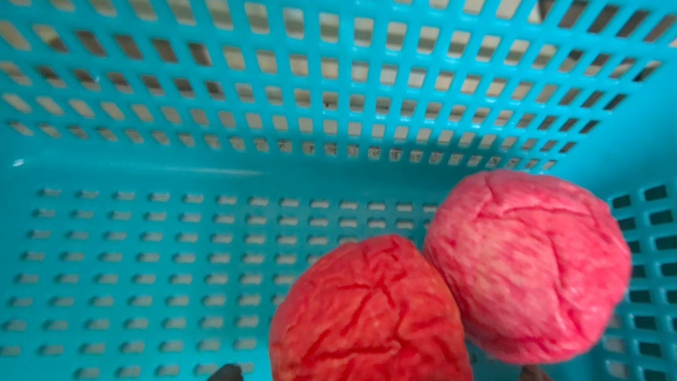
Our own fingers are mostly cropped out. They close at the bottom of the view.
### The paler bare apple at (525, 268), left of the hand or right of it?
right

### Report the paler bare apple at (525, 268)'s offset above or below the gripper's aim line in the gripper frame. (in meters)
up by 0.034 m

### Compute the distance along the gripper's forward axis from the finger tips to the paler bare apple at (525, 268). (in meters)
around 0.011 m

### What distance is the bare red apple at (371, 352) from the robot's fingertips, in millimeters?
around 23 mm

